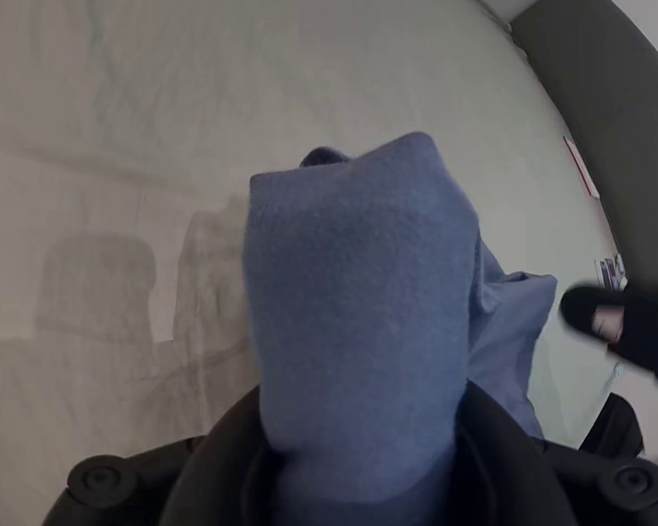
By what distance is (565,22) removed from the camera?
2.479 ft

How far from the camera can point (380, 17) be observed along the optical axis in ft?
0.91

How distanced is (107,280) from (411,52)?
351mm

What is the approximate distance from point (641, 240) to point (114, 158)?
120.8 centimetres

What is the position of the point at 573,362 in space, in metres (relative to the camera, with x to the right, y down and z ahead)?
(0.303, 0.138, 0.300)

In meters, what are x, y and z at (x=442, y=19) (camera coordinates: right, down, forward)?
(0.194, -0.438, 0.413)

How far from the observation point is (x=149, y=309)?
0.357ft

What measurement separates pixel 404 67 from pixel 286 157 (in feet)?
0.65

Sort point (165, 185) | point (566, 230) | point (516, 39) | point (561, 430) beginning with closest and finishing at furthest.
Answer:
point (165, 185) < point (561, 430) < point (566, 230) < point (516, 39)

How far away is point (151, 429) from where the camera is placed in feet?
0.32

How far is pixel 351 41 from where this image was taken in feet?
0.75

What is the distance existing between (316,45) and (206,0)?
93 millimetres

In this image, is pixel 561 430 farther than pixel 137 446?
Yes

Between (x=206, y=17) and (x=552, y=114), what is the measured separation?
102.6 centimetres

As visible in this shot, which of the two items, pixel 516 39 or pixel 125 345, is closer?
pixel 125 345

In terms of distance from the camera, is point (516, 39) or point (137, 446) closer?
point (137, 446)

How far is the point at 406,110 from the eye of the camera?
23.7 cm

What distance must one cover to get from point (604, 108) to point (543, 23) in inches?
20.91

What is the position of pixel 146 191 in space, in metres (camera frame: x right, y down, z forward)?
(-0.080, -0.028, 0.118)

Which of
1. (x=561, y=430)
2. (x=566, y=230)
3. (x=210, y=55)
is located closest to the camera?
(x=210, y=55)

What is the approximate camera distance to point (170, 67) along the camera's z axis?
133mm

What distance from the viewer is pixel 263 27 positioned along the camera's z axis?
176 mm

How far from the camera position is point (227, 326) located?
124 mm
